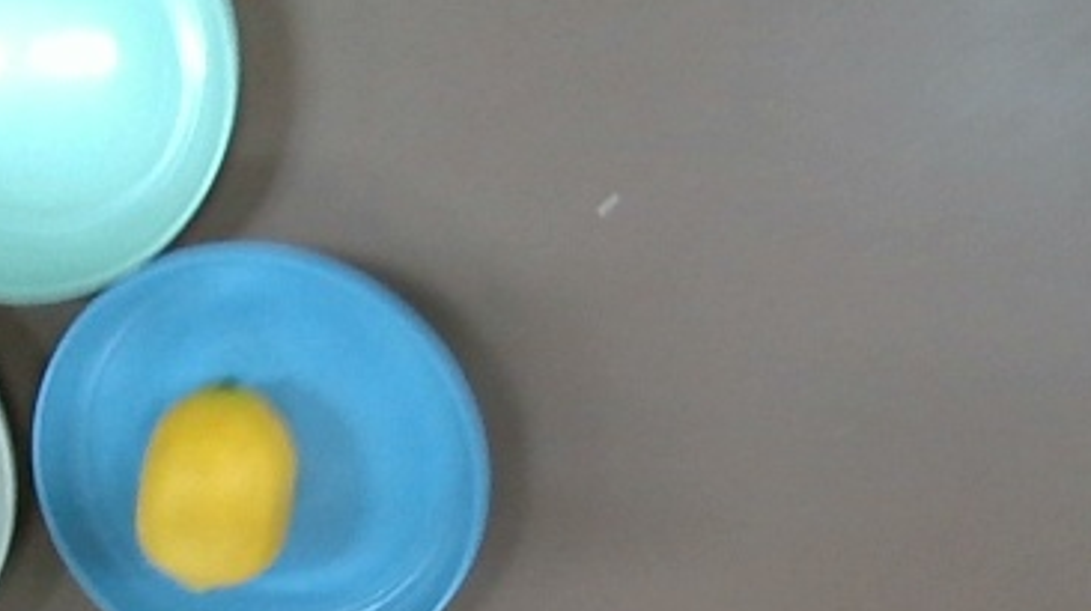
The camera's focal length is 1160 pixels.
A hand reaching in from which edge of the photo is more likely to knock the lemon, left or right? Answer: left
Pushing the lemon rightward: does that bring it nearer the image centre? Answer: yes
